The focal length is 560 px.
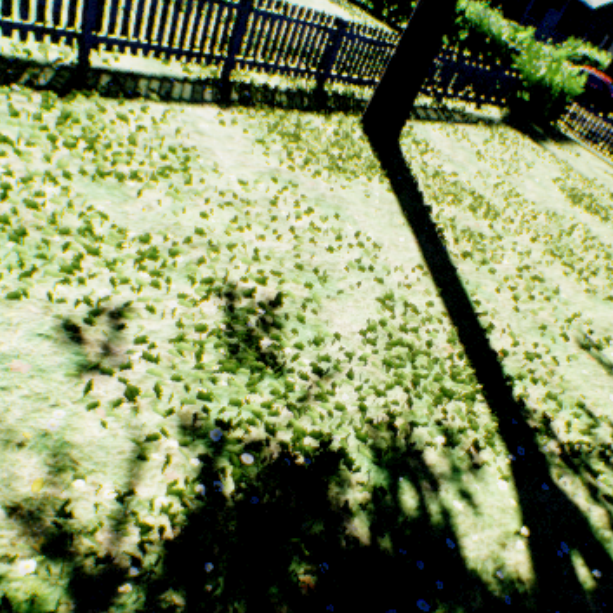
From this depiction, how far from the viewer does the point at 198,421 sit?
13.3 ft

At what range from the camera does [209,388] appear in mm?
4330

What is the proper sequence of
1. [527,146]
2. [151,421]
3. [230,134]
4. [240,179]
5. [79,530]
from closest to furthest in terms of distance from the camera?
[79,530] < [151,421] < [240,179] < [230,134] < [527,146]

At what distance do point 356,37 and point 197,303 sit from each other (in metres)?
8.76

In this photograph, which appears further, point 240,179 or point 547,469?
point 240,179

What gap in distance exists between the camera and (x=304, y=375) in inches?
189

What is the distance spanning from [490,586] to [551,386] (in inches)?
124

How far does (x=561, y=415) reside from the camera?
5.84 metres

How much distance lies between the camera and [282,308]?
5.54 m

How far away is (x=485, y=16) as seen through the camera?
849 inches

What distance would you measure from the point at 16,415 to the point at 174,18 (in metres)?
7.20

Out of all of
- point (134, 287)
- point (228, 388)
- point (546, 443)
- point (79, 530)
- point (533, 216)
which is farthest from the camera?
point (533, 216)

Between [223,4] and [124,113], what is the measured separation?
292 centimetres

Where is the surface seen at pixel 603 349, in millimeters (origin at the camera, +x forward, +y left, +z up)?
(7569, -4282, -631)

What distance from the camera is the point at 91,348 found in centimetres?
428

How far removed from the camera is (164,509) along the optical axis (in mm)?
3369

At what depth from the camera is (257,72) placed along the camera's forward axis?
418 inches

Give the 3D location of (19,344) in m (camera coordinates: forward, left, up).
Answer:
(4.08, 1.96, -0.29)

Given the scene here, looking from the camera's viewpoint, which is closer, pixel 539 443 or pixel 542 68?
pixel 539 443

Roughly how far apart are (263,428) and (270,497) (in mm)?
614

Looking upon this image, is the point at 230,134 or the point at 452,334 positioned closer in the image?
the point at 452,334

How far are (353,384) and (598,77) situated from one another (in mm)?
32569

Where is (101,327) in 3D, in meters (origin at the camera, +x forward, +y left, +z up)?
(4.48, 1.56, -0.19)
